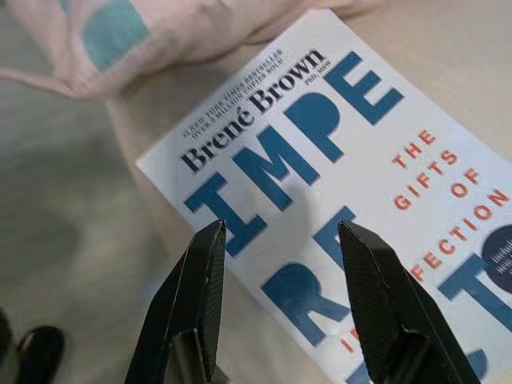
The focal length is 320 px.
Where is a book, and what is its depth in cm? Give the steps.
Pixel: (317, 139)
Edges: (269, 310), (467, 132)
Size in pixels = sqrt((467 - 269)^2 + (310 - 132)^2) = 266 px
Physical size: about 13.5 cm
Distance = focal length * physical size / size in pixels = 320 * 13.5 / 266 = 16.2 cm
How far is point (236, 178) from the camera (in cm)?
17.2
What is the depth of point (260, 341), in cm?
15.5
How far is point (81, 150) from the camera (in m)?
0.879
